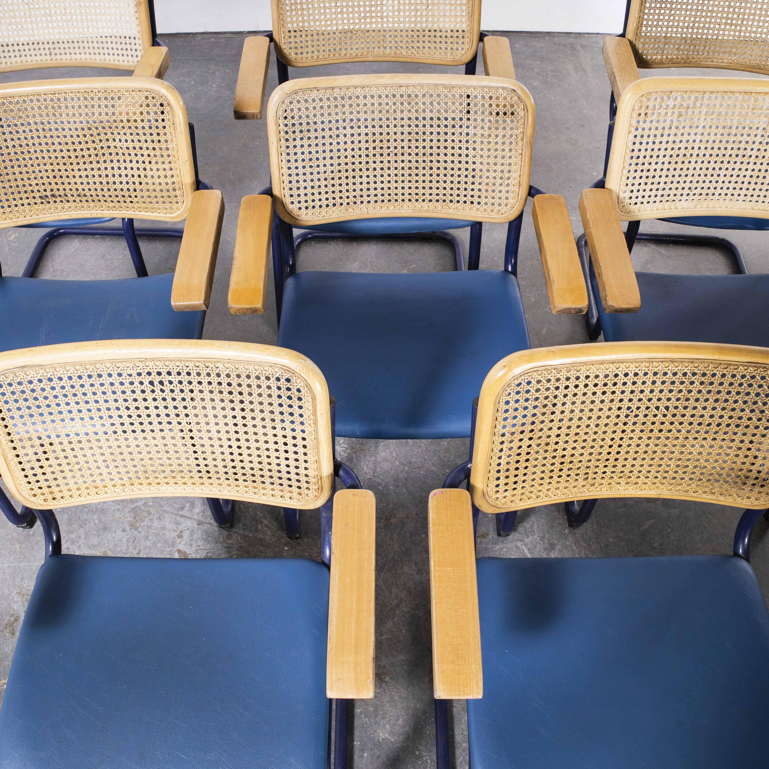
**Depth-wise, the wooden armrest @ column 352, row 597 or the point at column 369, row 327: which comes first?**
the wooden armrest @ column 352, row 597

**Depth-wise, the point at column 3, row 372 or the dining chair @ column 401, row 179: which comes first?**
the point at column 3, row 372

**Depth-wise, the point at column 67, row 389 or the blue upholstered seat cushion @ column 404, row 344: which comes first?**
the point at column 67, row 389

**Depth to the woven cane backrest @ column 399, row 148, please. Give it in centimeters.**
about 185.5 cm

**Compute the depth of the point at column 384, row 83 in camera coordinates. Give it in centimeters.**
about 179.8 cm

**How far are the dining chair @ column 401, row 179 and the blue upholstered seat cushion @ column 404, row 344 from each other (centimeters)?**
about 30.6 cm

